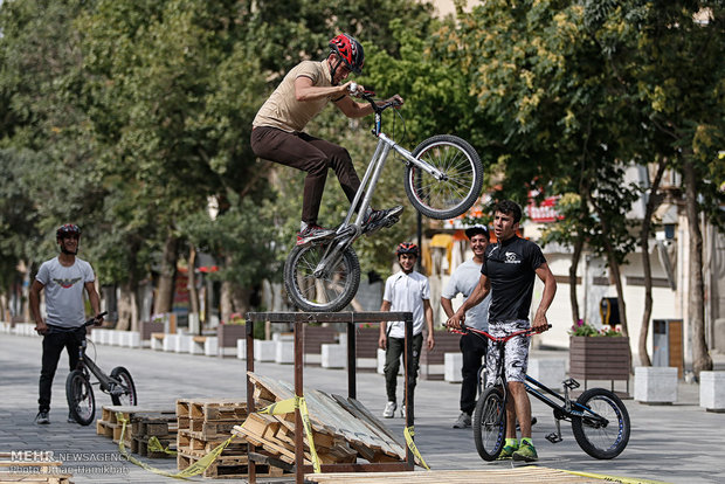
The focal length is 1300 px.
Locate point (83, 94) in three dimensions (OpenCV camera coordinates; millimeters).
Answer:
(-9650, -5118, 44875)

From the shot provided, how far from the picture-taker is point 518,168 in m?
25.7

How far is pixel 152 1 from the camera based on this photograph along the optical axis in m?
41.7

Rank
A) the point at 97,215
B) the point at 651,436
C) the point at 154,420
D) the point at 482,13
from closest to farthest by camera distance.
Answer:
the point at 154,420 → the point at 651,436 → the point at 482,13 → the point at 97,215

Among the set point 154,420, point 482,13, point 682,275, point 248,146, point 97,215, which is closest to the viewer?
point 154,420

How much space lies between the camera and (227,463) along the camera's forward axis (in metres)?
9.89

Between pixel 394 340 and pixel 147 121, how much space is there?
25900 millimetres

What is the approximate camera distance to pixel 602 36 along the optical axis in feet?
70.2

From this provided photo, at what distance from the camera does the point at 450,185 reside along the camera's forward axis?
914 centimetres

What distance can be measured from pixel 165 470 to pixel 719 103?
1348cm

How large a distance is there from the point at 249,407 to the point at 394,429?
4.41 metres

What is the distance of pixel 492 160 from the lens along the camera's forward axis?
2650 cm

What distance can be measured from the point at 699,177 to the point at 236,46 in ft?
62.7

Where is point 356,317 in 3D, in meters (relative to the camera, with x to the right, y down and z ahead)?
(-0.04, 0.50, 8.60)

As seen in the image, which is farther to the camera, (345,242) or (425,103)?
(425,103)

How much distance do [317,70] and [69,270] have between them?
5.70 meters

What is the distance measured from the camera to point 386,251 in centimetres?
3712

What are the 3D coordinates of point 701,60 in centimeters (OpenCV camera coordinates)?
(581, -312, 2227)

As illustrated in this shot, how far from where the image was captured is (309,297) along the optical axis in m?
9.66

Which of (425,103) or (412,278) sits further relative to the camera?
(425,103)

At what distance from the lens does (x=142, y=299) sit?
252 ft

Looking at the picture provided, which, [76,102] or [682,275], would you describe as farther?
[76,102]

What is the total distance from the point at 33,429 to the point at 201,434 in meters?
3.75
